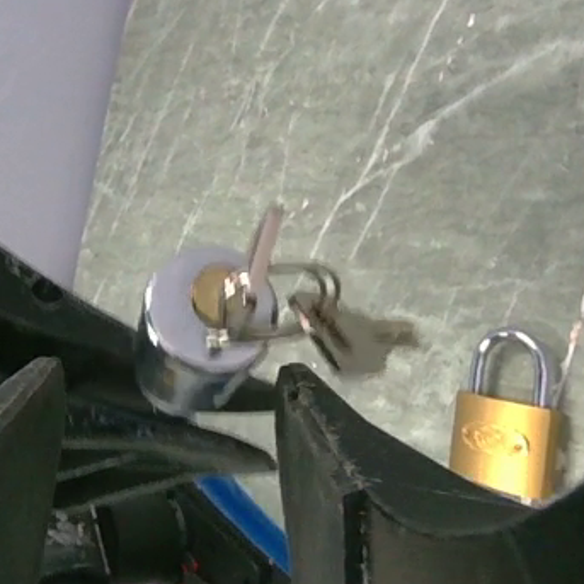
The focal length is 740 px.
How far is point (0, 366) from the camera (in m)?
0.202
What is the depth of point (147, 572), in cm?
50.0
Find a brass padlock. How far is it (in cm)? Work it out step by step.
Pixel: (504, 446)
Edge pixels: (457, 406), (561, 420)
Size in the image = √((561 − 457)² + (420 − 406)²) = 105 px
Actual size ≈ 4.6 cm
Distance from the camera = focal length × actual size ÷ size in the image = 740 × 4.6 ÷ 105 = 32.4 cm
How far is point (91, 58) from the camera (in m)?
0.719
